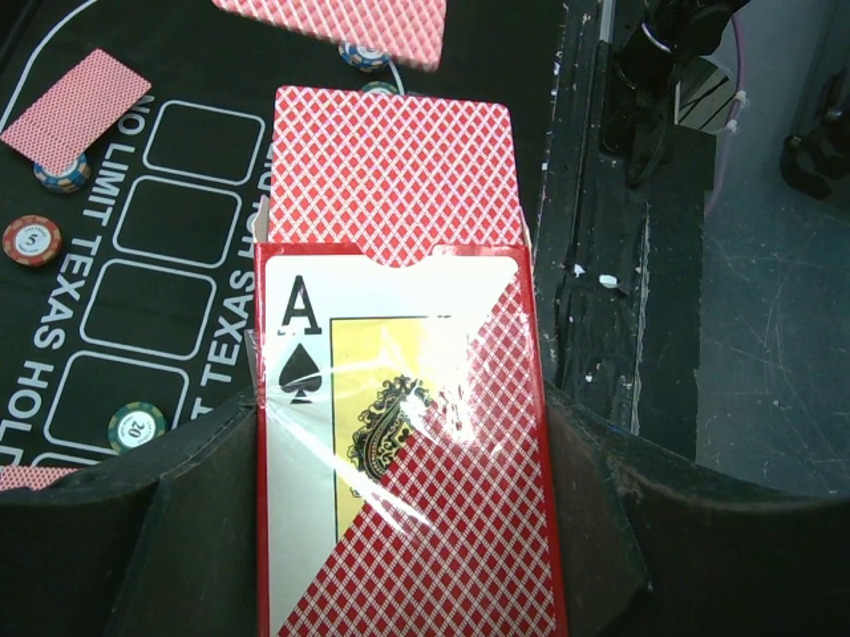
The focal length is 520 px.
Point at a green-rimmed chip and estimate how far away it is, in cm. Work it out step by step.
Pixel: (137, 427)
Edges: (108, 438), (160, 411)
Apparent span = √((160 − 108)² + (438 − 411)²) = 59 px
Actual span ≈ 4.0 cm
Depth = focal length × actual span / apparent span = 520 × 4.0 / 59 = 35.3 cm
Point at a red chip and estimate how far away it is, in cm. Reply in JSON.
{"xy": [33, 239], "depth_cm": 40.3}
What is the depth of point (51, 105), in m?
0.438
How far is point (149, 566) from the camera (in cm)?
6.5
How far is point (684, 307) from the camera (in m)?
0.461
